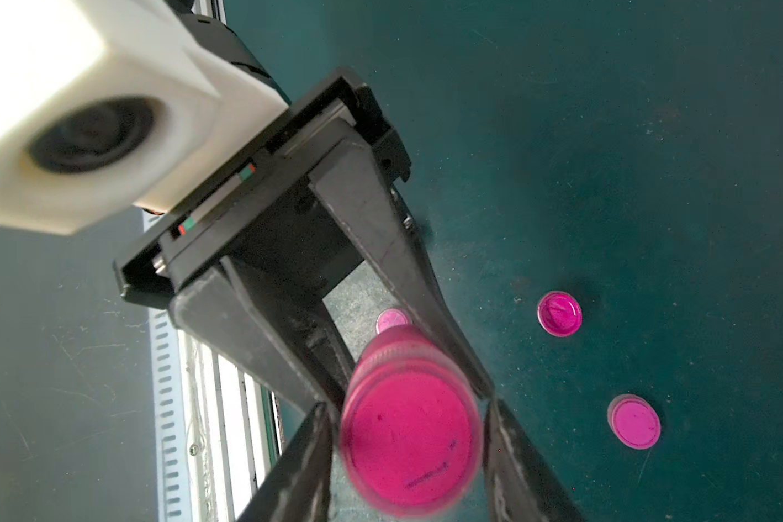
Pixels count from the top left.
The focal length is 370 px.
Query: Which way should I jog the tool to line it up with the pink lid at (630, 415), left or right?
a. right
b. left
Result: a. right
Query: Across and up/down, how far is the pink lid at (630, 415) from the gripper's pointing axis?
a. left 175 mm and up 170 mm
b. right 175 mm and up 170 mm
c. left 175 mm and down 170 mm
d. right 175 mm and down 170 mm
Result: d. right 175 mm and down 170 mm
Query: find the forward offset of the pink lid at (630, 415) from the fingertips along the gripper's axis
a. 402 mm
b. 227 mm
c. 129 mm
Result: c. 129 mm
